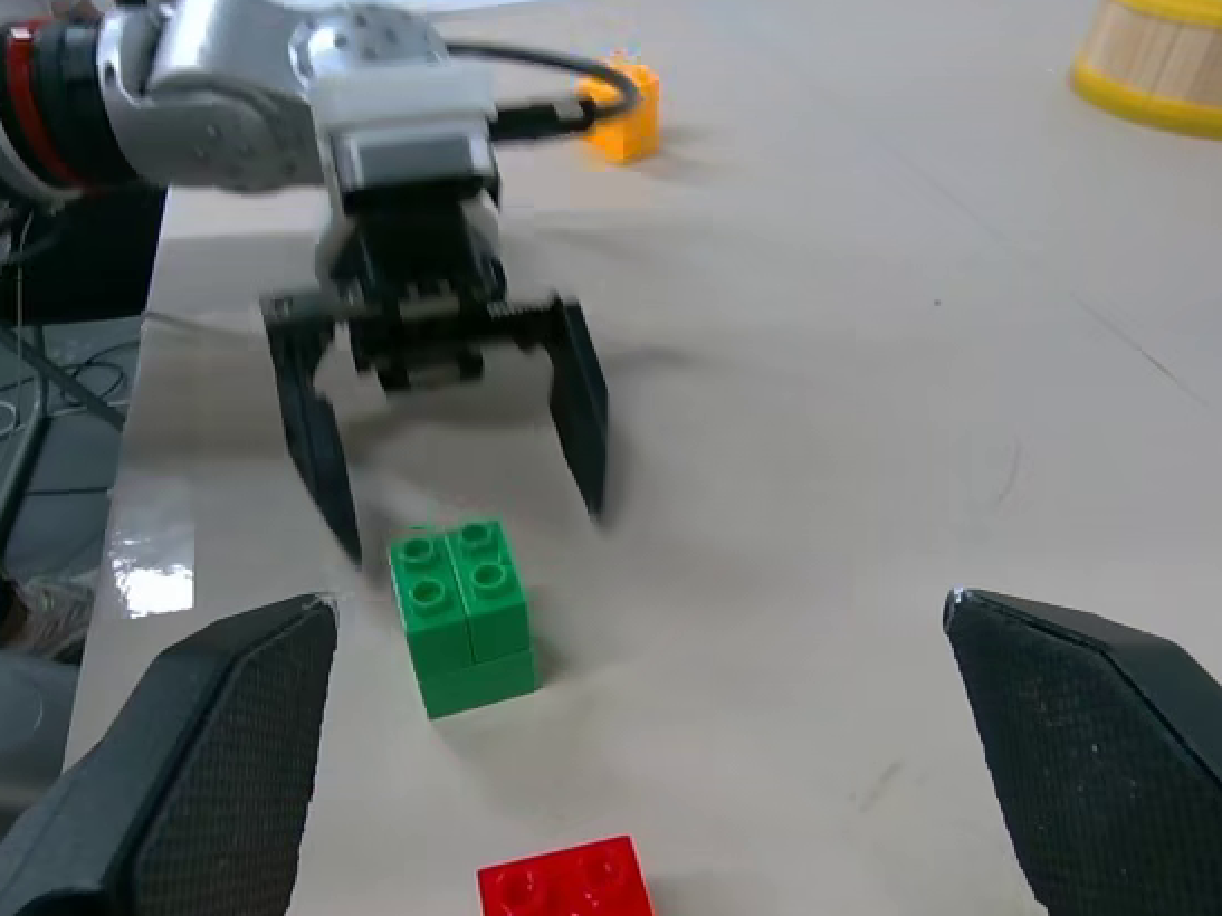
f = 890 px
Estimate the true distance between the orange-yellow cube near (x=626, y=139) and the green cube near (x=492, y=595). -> 343 millimetres
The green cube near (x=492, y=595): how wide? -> 14 millimetres or so.
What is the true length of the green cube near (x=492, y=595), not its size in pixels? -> 34 millimetres.
